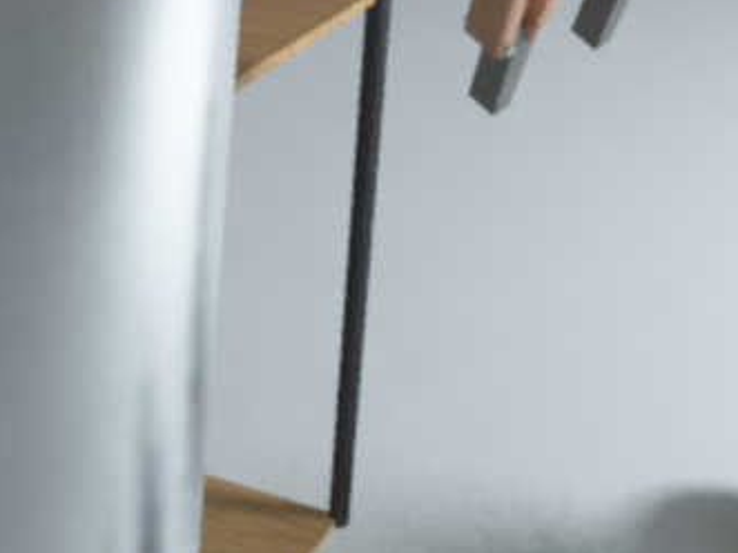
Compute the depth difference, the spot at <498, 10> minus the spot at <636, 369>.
-53.7 centimeters
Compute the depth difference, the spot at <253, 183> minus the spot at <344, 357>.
48.7 centimeters
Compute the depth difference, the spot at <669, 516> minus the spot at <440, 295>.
-23.6 centimeters
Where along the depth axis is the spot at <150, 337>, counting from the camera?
23.0 centimeters
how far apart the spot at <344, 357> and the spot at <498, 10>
32.8 centimeters
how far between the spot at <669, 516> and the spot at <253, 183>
54.0 centimeters
